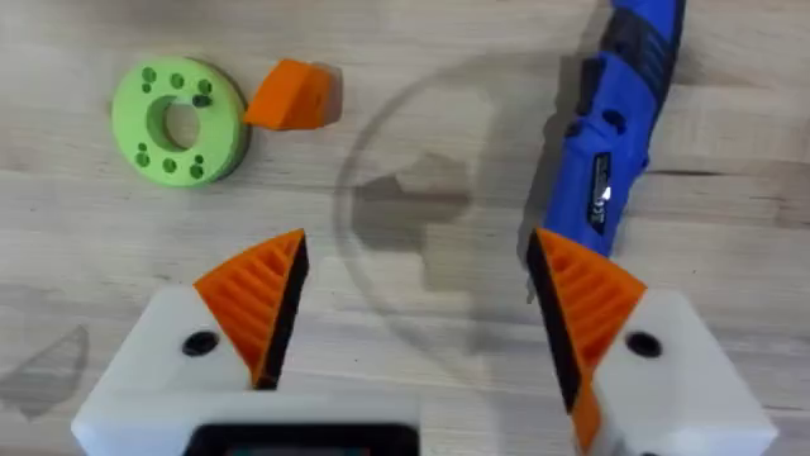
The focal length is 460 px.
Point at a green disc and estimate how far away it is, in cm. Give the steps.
Location: (170, 81)
Edge pixels: (179, 57), (179, 185)
Size in pixels = 185 − 57 = 128 px
True size ≈ 8.5 cm
Depth = focal length × true size / size in pixels = 460 × 8.5 / 128 = 30.5 cm
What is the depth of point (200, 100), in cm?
30.2
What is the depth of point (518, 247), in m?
0.339
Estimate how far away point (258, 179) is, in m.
0.340
